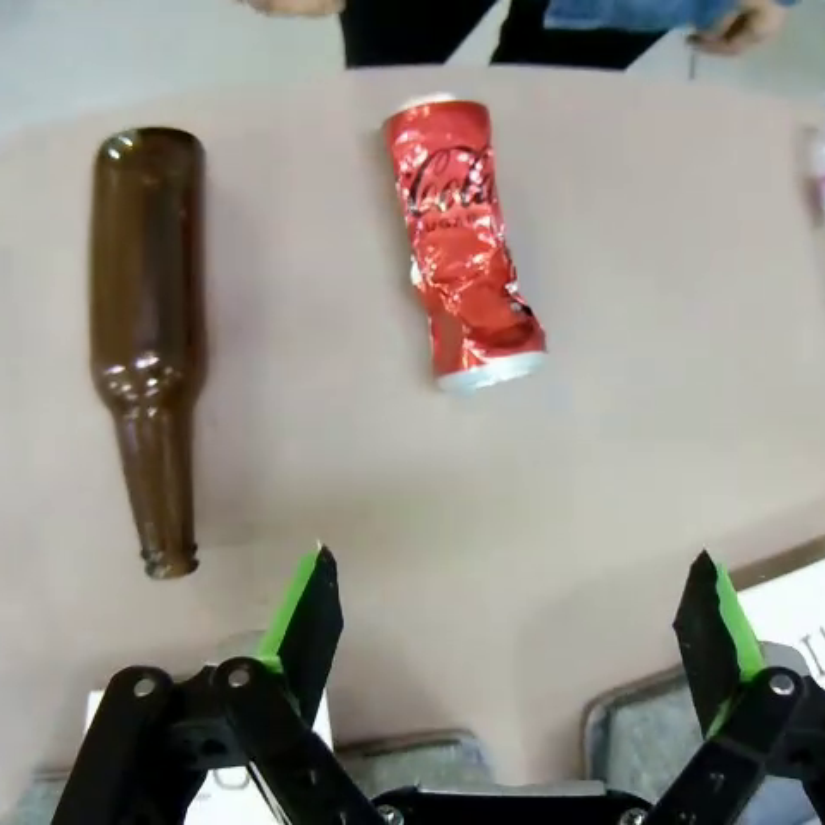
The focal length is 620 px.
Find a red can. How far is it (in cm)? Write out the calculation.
Location: (487, 334)
Endpoints: (413, 252), (505, 230)
Apparent size = √((505 − 413)² + (252 − 230)²) = 95 px
Actual size ≈ 4.2 cm
Depth = focal length × actual size / apparent size = 620 × 4.2 / 95 = 27.4 cm
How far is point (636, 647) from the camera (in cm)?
33.7
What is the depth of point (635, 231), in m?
0.333
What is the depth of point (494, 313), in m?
0.264
